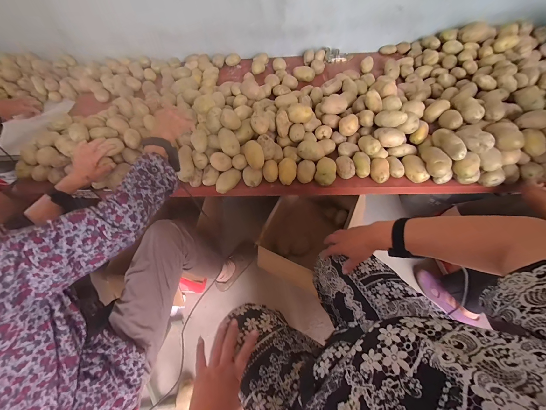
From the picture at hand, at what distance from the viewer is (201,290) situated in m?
0.952

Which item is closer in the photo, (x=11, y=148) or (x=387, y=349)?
(x=387, y=349)

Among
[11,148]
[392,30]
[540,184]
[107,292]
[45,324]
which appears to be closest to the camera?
[45,324]

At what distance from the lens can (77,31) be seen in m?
1.147

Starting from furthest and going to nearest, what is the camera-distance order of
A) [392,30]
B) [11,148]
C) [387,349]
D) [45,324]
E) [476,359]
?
[392,30] > [11,148] > [45,324] > [387,349] > [476,359]

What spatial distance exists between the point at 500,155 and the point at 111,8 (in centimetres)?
164.4

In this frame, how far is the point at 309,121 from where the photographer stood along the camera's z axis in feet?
2.636

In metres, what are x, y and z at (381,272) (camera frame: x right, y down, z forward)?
(0.249, 0.155, 0.535)

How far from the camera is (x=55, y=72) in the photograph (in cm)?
105.4

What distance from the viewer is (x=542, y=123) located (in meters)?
0.612

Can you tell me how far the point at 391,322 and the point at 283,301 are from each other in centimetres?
68.9

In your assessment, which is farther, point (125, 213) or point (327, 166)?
point (327, 166)

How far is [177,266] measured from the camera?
2.078ft

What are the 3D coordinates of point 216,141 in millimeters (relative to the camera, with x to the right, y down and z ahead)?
(-184, -207, 755)

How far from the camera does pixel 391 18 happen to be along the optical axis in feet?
3.568

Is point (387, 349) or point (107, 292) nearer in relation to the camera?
point (387, 349)

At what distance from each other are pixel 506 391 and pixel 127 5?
1.635 m

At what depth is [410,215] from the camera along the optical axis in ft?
3.453

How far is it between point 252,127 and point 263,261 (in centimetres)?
45.9

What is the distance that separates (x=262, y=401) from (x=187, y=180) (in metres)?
0.563

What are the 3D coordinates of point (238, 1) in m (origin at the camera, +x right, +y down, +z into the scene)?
(-0.143, -0.842, 0.957)

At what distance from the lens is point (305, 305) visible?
0.922 metres

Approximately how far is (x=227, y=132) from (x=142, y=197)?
361 mm
